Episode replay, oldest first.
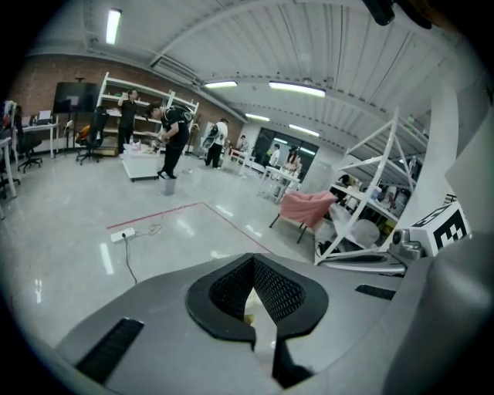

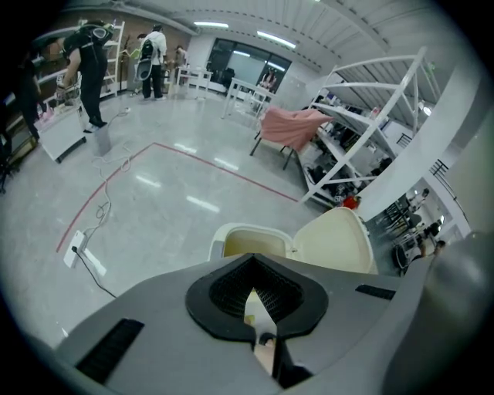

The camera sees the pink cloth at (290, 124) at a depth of one hundred eight centimetres.
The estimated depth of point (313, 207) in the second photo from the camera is one hundred twenty-five centimetres.
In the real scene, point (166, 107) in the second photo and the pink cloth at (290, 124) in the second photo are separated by two hundred ten centimetres, point to point.
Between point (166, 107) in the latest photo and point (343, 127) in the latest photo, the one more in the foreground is point (166, 107) in the latest photo.
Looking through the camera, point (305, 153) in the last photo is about one hundred fifty-six centimetres away.
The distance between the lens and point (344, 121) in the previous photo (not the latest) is two hundred thirty-six centimetres.
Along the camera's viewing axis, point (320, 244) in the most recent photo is twenty-eight centimetres out.
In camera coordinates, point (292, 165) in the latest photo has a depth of one hundred seventy-one centimetres.
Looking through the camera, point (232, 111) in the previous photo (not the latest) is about four hundred fifty-two centimetres away.
